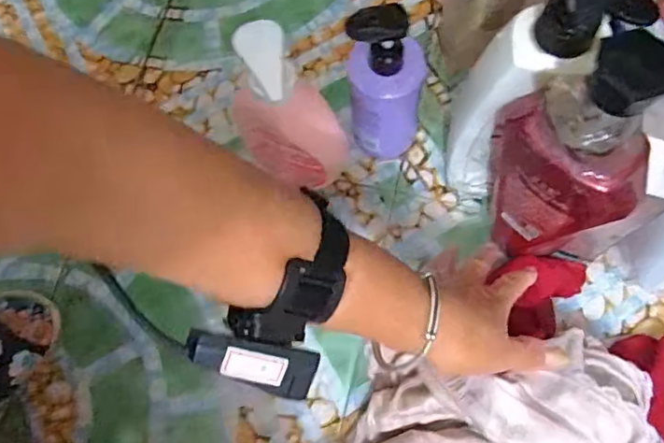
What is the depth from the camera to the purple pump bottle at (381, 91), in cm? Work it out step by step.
Opposite edges: (384, 3), (390, 160)
True size across the line of sight ≈ 13.2 cm
Size in pixels = √((390 - 384)² + (160 - 3)²) = 157 px
Focal length ≈ 540 px
Distance from the camera = focal length · true size / size in pixels = 540 · 13.2 / 157 = 45.4 cm
